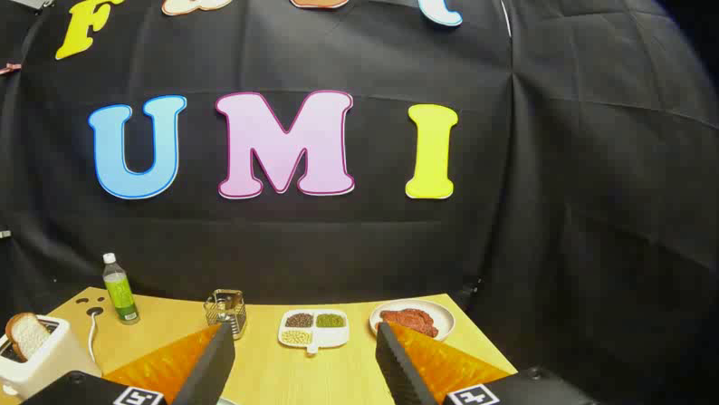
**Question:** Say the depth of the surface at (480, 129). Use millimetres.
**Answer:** approx. 884 mm

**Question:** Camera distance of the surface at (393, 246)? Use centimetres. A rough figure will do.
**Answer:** approx. 87 cm

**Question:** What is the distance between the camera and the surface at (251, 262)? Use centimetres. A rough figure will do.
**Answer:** approx. 78 cm

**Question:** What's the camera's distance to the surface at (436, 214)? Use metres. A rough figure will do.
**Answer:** approx. 0.89 m

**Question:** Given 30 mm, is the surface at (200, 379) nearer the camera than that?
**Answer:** nope

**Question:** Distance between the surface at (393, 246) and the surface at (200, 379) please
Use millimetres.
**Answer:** approx. 809 mm

